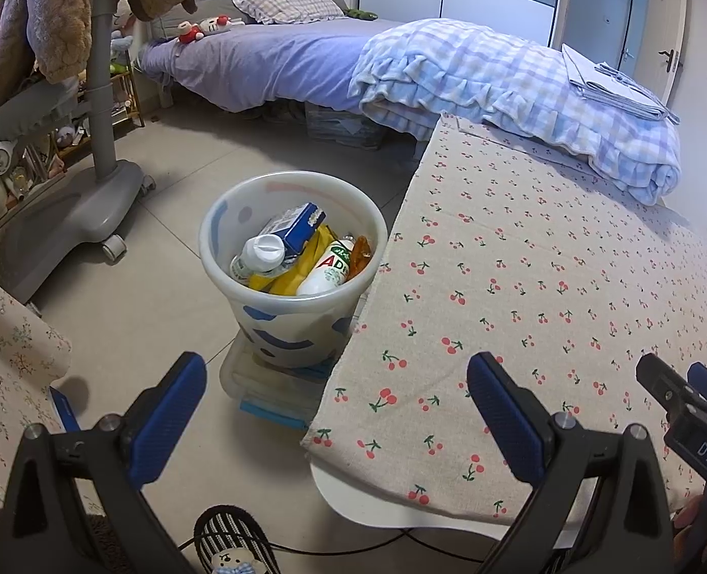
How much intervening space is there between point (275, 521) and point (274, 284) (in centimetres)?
36.8

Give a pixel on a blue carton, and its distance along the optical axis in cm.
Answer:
(301, 221), 31.1 cm

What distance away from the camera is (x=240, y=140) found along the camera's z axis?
3.336ft

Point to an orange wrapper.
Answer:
(362,252)

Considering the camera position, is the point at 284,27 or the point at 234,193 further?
the point at 284,27

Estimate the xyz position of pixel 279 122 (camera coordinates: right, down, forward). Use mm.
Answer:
(-296, -666, 1115)

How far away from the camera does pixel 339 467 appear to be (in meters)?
0.159

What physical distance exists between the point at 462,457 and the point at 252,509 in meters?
0.379

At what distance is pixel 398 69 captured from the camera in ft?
1.613

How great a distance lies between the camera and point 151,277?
2.017 feet

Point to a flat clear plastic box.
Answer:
(268,385)

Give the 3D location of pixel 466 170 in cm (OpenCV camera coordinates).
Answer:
(15.4, -15.4, 38.1)

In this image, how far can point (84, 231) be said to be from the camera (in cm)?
56.9

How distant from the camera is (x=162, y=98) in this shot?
1.276 meters

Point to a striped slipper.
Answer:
(237, 555)

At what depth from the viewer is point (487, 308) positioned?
246mm

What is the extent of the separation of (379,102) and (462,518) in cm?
69.9

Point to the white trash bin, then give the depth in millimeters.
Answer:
[293,304], 248 millimeters

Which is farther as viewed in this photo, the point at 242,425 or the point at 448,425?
the point at 242,425

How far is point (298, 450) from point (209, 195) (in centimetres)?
72.1

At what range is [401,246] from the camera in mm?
281
